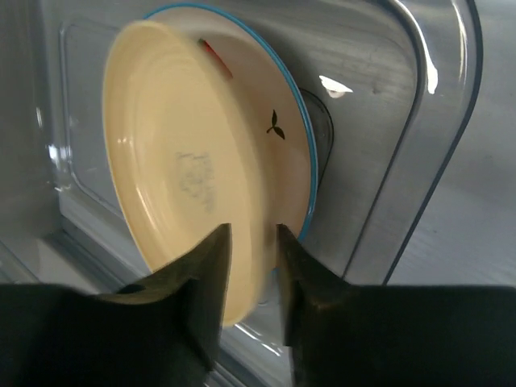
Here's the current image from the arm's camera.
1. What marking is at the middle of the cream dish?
It has a faint, blurry grey mark.
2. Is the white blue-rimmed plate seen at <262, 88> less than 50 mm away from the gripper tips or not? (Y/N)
N.
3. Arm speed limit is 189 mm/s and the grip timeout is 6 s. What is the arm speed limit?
The arm speed limit is 189 mm/s.
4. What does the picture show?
A cream dish and a white blue-rimmed plate sit in a grey plastic container, with dark gripper fingers at the bottom of the view.
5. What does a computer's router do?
A router passes data between networks, such as a home network and the internet.
